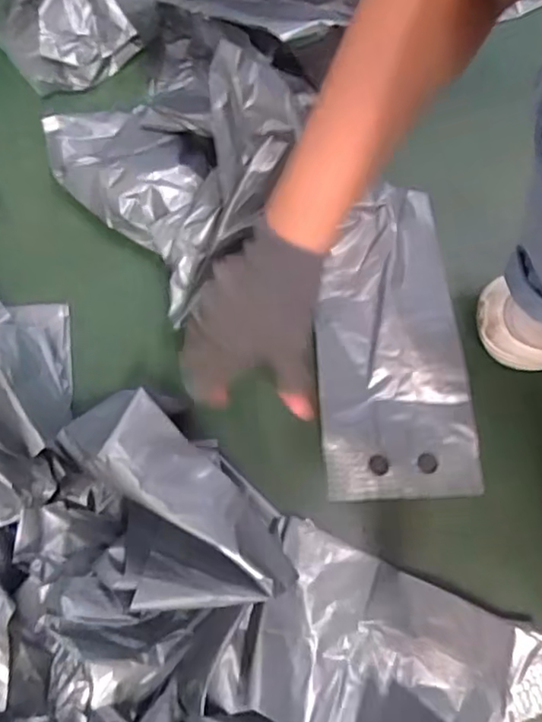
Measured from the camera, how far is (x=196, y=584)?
0.45m

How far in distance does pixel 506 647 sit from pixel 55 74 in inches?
27.58

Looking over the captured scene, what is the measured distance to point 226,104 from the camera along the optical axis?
47.6 cm

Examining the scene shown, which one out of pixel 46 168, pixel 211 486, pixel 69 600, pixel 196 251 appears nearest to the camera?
pixel 69 600

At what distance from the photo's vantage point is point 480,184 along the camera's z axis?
0.66 meters

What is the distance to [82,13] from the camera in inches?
24.90

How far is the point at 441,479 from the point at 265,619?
196 millimetres

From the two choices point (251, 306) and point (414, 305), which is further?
point (414, 305)

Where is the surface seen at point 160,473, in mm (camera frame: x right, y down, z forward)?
(-85, 86, 475)

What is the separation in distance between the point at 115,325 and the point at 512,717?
18.73 inches

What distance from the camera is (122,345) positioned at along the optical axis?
0.58m

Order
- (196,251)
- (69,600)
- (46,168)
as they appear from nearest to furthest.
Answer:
(69,600) → (196,251) → (46,168)

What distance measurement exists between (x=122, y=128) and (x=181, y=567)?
43.2 cm

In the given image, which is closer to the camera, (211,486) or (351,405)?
(211,486)

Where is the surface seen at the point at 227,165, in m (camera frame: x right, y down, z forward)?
(-0.037, -0.169, 0.513)

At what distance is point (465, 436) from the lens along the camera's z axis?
574 millimetres

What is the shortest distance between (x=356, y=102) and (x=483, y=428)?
33.5cm

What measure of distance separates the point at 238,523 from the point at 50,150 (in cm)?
41.4

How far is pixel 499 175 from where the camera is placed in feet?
2.16

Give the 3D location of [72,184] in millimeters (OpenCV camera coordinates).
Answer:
(-195, -174, 586)

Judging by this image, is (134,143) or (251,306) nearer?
(251,306)

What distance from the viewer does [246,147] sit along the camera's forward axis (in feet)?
1.65

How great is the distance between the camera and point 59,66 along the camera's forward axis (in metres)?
0.64
